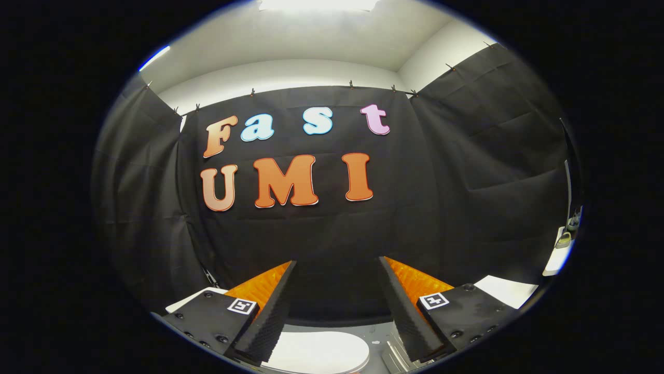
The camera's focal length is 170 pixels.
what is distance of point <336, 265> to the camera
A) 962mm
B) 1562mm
A
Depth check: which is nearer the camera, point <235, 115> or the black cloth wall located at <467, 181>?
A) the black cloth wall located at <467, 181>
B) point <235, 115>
A
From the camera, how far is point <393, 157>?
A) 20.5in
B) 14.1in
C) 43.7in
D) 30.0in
C
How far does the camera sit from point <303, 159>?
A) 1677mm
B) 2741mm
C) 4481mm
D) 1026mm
D
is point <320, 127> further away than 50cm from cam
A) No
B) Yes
B
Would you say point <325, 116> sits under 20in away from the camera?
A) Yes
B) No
B
